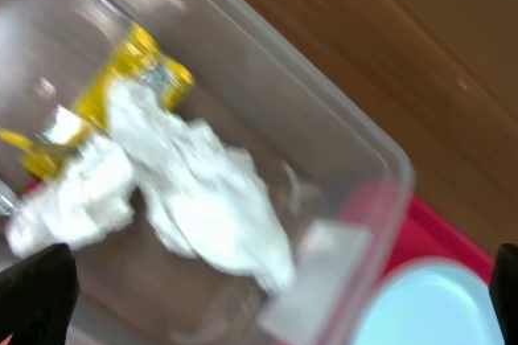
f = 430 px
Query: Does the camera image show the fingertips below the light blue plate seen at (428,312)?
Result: No.
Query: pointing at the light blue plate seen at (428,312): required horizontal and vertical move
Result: Move 0.120m to the right and 0.239m down.
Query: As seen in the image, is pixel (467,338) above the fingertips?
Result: No.
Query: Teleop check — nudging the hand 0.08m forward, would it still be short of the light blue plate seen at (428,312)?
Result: Yes
